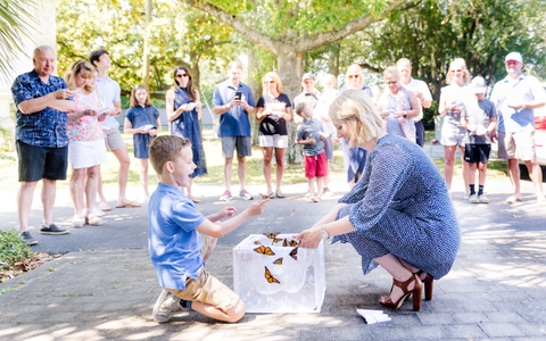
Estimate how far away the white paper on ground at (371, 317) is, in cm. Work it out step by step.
Endpoints: (356, 309), (391, 320)
Real size ≈ 24.0 cm
Size in pixels = sqrt((391 - 356)^2 + (320 - 309)^2) = 37 px
Focal length ≈ 460 px
Depth = focal length * real size / size in pixels = 460 * 24.0 / 37 = 298.4 cm
